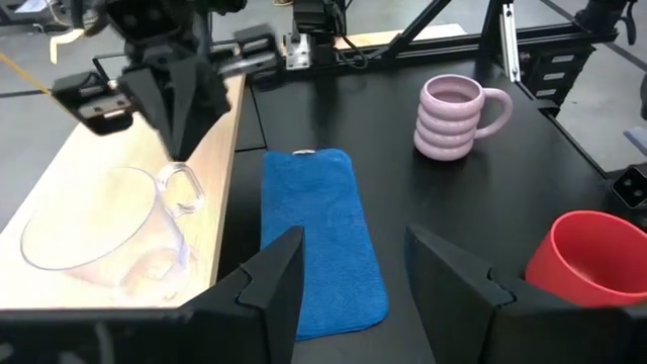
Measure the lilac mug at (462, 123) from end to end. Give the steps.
Actual size ≈ 11.6 cm
Opposite edges: (455, 159), (471, 79)
Apparent size = sqrt((471 - 455)^2 + (159 - 79)^2) = 82 px
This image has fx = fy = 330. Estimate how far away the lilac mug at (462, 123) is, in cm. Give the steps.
Distance = focal length * actual size / apparent size = 330 * 11.6 / 82 = 46.7 cm
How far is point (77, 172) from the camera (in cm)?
33.3
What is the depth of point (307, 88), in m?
0.684
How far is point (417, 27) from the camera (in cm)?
67.8
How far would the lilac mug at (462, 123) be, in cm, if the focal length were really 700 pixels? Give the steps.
Distance = focal length * actual size / apparent size = 700 * 11.6 / 82 = 99.0 cm
